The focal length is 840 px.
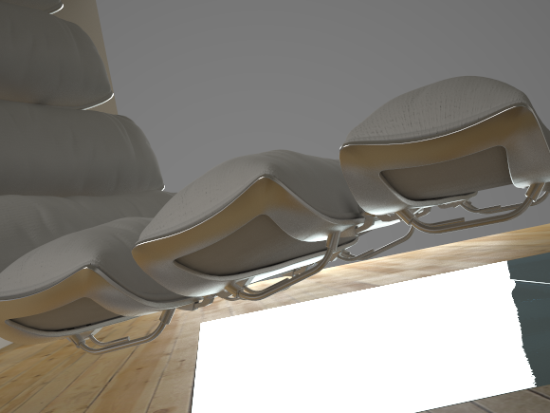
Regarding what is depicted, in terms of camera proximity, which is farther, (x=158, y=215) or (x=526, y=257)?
(x=526, y=257)

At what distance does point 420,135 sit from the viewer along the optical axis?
0.53 m

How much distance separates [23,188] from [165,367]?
1.56m

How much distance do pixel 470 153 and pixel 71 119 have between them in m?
0.61

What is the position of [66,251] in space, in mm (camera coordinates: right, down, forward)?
(-159, 34, 641)

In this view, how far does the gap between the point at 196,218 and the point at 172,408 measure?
121cm

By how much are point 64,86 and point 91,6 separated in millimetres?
5467

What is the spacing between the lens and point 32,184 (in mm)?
916

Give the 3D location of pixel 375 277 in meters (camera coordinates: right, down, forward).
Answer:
(0.52, 0.37, 4.35)

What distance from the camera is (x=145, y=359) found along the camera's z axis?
2.69m

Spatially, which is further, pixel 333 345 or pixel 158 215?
pixel 333 345

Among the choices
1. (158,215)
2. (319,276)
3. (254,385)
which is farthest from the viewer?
(319,276)

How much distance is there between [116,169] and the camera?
1.06 meters

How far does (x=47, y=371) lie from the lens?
9.49ft

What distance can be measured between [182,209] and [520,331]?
1397 mm

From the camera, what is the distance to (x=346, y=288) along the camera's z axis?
4.02 meters

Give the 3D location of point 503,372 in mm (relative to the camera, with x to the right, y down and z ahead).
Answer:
(393, 286, 1447)

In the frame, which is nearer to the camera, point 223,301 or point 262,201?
point 262,201

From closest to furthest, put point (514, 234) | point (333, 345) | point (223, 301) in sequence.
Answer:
point (333, 345) → point (223, 301) → point (514, 234)

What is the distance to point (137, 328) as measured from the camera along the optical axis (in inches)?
161

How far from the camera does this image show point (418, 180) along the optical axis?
56cm

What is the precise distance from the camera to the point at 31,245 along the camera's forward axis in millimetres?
741

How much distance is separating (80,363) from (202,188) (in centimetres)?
252
